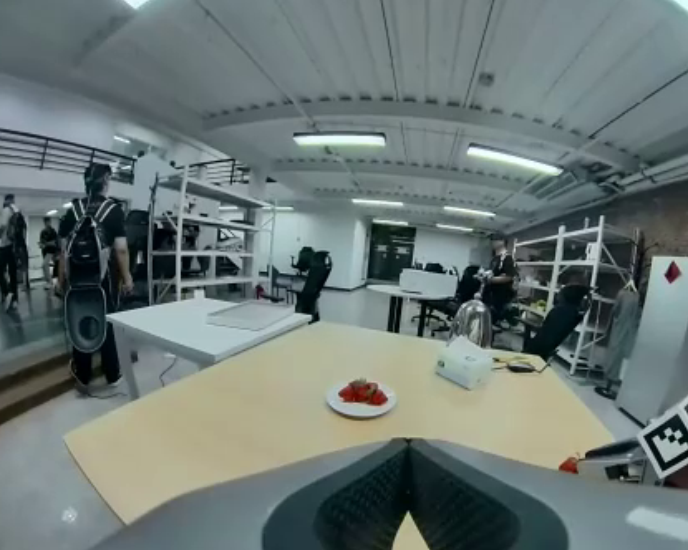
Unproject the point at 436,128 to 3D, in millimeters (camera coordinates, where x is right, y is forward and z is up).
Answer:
(1093, 2937, 1937)

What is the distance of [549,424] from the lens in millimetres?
355

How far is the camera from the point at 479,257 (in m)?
4.586

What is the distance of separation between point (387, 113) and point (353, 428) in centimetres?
300.3

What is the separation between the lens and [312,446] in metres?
0.350

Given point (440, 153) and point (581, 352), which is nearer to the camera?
point (581, 352)

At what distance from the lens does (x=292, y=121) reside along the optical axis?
3310mm

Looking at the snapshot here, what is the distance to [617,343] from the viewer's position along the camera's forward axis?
1471 millimetres

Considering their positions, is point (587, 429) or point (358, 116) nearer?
point (587, 429)

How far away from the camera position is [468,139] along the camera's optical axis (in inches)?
117.95

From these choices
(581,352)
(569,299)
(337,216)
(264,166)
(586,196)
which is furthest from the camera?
(337,216)

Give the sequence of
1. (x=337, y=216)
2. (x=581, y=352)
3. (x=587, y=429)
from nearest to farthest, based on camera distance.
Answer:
(x=587, y=429), (x=581, y=352), (x=337, y=216)

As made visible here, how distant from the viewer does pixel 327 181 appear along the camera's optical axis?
5338 mm

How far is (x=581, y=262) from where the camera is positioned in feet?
7.641

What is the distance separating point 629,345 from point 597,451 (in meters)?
2.625

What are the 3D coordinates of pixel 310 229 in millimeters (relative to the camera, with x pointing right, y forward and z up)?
(-714, 5513, 976)

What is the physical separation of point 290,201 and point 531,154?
467.5cm

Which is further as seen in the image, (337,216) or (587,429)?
(337,216)

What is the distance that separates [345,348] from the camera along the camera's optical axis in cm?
81.1

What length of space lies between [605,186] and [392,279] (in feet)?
13.312

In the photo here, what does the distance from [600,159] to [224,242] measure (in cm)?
509.4

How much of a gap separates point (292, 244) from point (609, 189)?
5.714 meters

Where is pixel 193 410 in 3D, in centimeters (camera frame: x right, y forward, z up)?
(-30.6, 42.6, -24.5)
